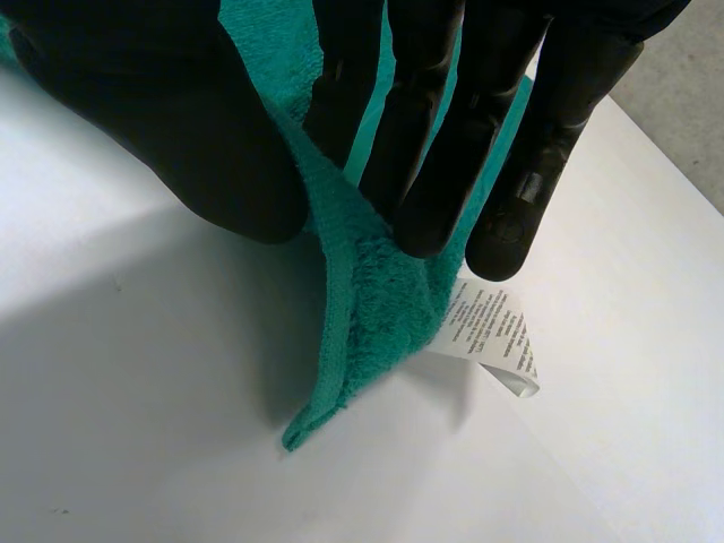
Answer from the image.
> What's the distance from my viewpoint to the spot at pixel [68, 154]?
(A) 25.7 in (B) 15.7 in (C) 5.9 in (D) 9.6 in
(C) 5.9 in
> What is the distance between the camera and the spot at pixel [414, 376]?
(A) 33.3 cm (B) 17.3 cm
(B) 17.3 cm
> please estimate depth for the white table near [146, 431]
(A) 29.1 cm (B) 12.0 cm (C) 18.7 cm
(B) 12.0 cm
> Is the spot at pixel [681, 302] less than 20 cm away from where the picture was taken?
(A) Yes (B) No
(B) No
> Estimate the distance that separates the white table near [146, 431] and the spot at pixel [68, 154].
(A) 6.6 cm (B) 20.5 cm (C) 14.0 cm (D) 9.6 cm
(D) 9.6 cm
